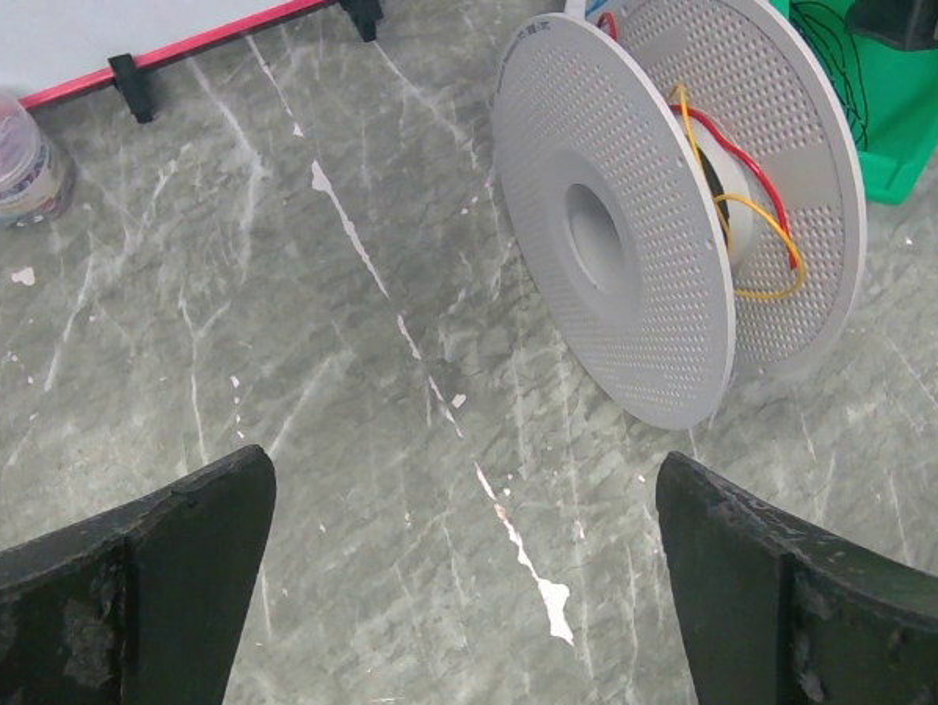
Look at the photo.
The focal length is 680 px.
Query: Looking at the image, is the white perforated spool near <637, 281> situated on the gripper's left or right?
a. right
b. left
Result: a
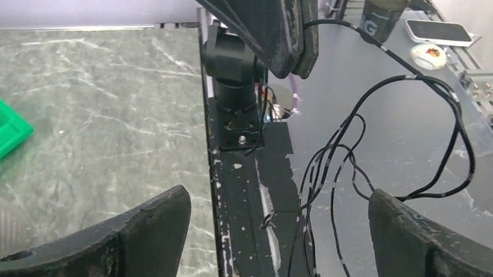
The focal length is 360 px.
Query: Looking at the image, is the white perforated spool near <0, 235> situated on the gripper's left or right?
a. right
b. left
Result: b
